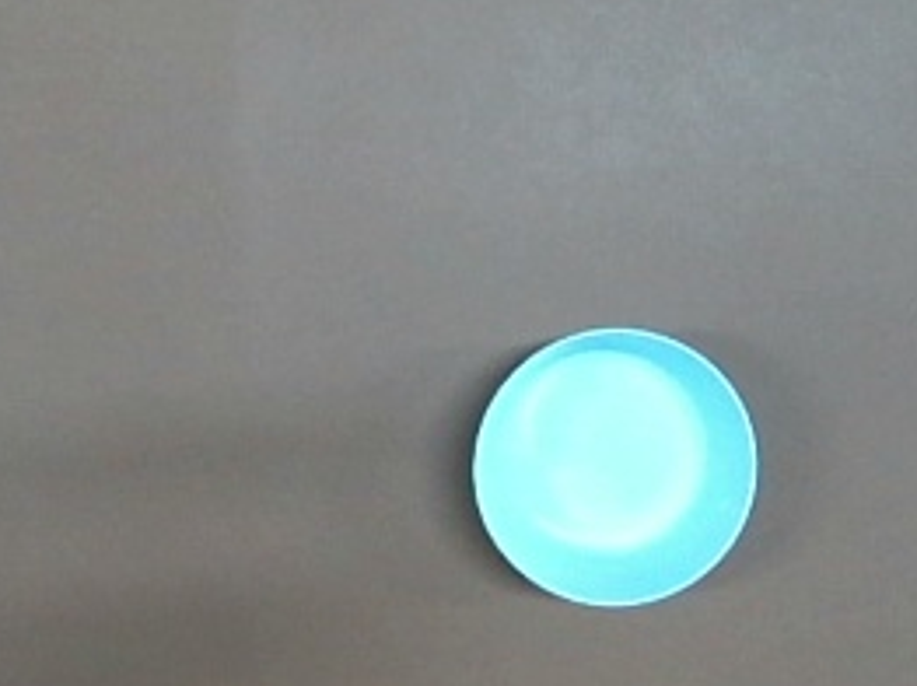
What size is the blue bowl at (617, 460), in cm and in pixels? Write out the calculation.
Actual size ≈ 12.0 cm
Edge pixels: (474, 469), (754, 469)
Size in pixels = 754 − 474 = 280 px
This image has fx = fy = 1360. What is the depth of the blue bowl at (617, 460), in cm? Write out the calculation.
Distance = focal length × actual size ÷ size in pixels = 1360 × 12.0 ÷ 280 = 58.3 cm
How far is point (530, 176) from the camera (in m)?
0.602
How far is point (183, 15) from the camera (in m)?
0.599
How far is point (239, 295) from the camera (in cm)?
61.3
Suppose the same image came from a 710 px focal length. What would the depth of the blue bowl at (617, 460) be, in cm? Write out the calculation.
Distance = focal length × actual size ÷ size in pixels = 710 × 12.0 ÷ 280 = 30.4 cm
